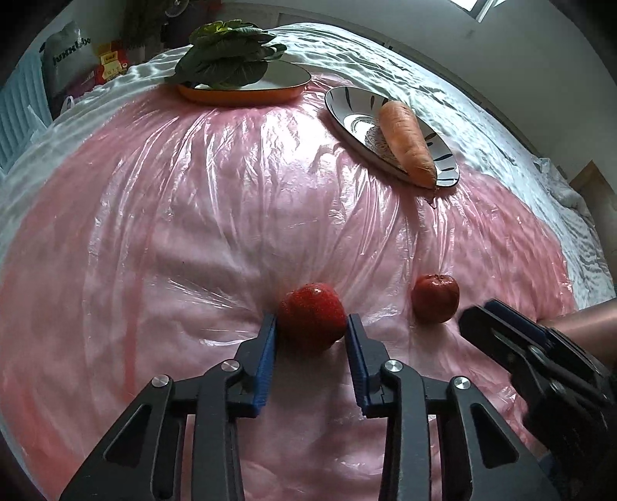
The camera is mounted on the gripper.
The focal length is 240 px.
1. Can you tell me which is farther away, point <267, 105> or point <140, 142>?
Point <267, 105>
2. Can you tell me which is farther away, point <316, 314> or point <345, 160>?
Point <345, 160>
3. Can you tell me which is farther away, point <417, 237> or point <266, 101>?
Point <266, 101>
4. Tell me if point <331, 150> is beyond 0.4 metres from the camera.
No
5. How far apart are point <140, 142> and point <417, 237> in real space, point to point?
~0.227 metres
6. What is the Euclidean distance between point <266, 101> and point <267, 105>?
~0.004 metres
